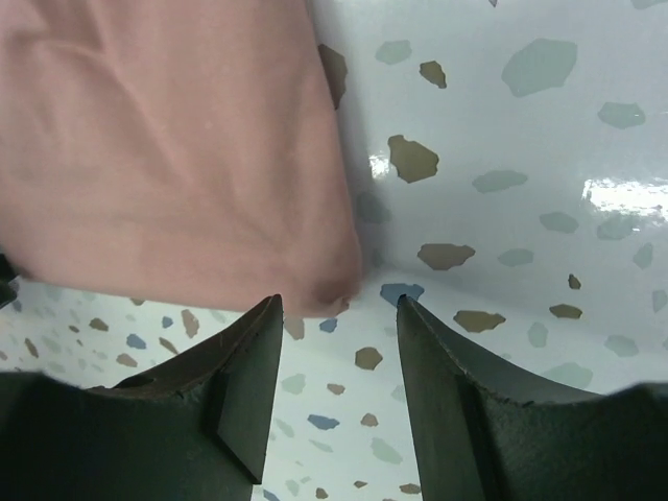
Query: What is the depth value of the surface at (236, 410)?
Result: 8.6 centimeters
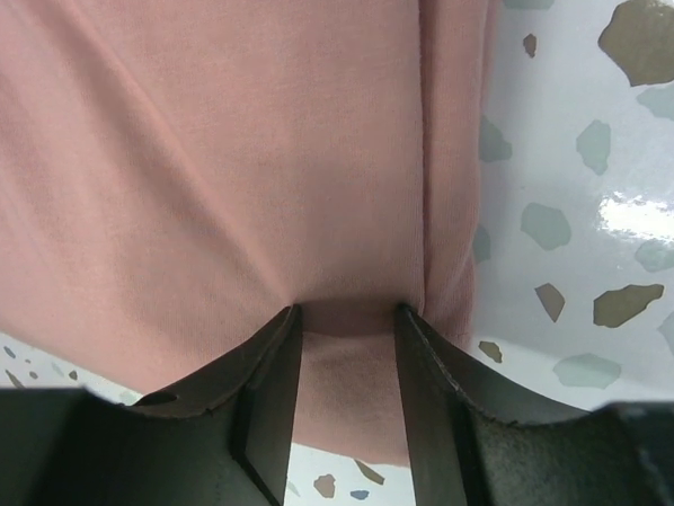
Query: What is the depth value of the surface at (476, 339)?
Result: 15.2 centimeters
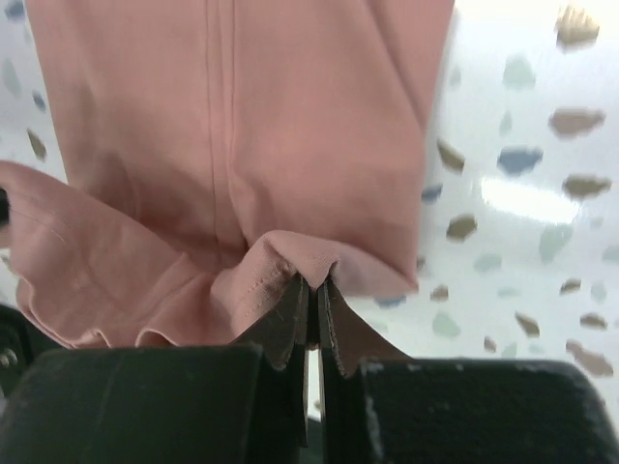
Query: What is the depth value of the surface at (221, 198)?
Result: 20.7 centimeters
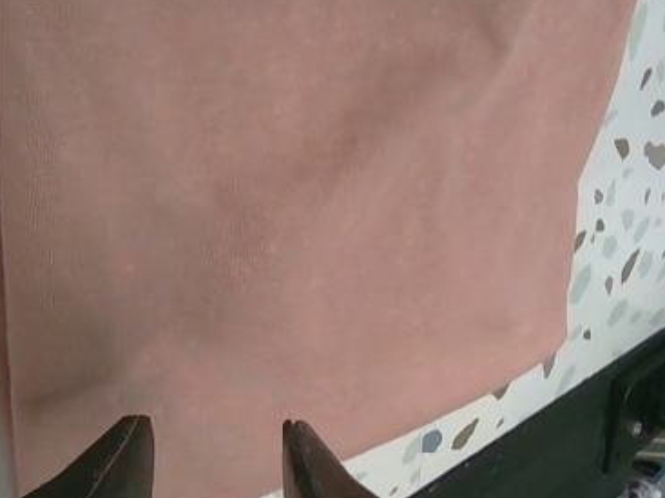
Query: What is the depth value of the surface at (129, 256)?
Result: 16.4 centimeters
